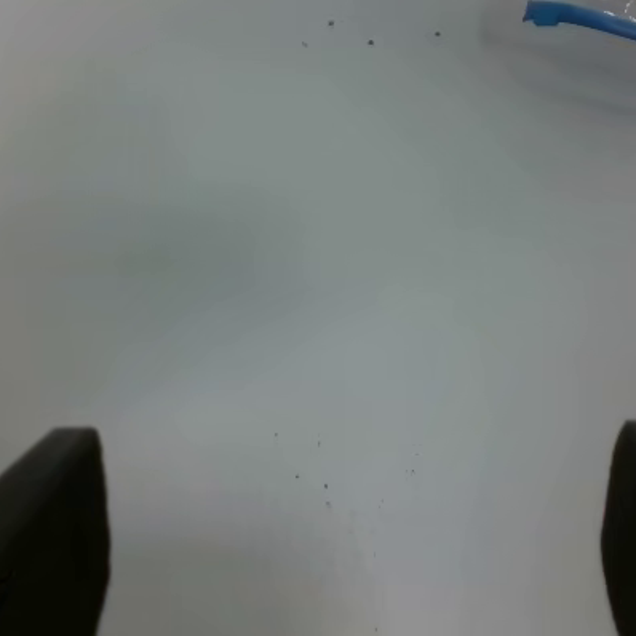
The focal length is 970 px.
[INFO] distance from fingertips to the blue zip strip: 403 mm
